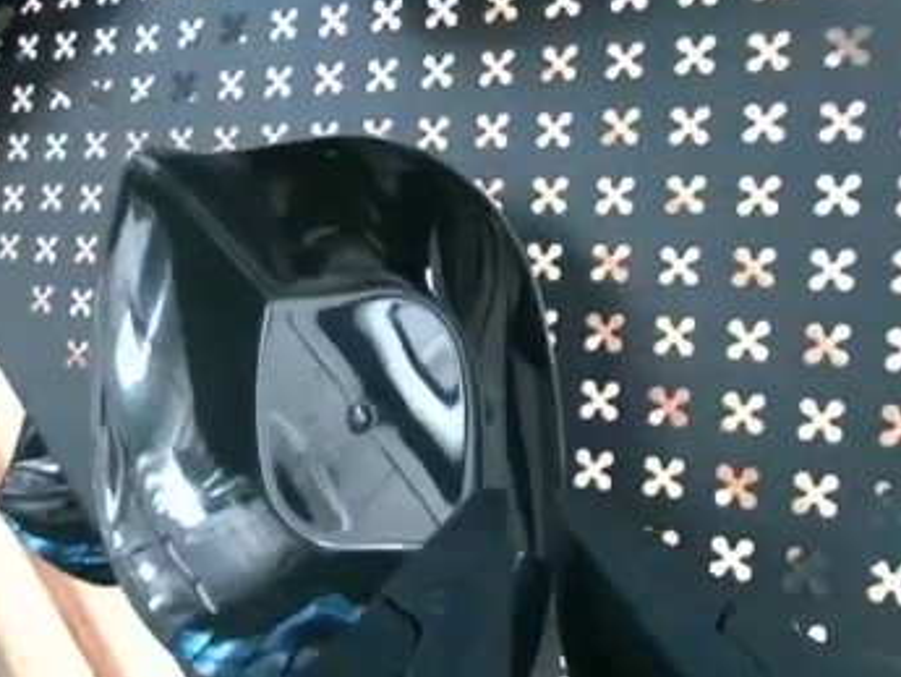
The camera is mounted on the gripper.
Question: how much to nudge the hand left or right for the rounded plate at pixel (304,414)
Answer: 4.0 centimeters to the left

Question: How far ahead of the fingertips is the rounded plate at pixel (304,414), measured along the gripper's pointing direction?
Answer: 5.4 centimeters

